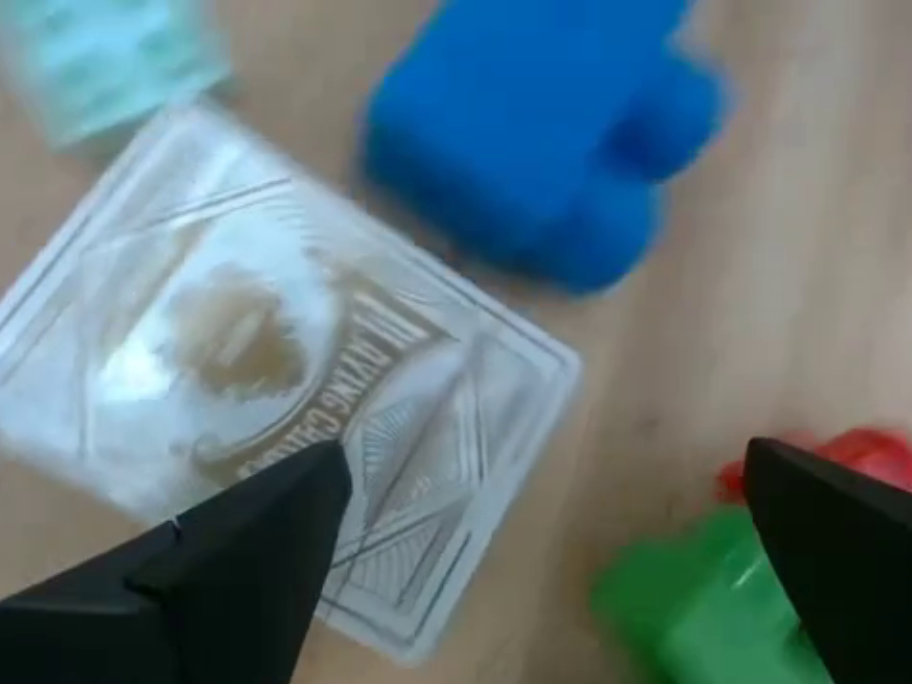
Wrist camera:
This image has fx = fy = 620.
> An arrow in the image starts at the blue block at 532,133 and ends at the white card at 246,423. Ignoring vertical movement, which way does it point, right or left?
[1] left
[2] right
[1] left
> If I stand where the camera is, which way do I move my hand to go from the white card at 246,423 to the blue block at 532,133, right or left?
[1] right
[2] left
[1] right
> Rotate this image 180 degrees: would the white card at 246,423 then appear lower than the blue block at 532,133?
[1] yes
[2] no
[2] no
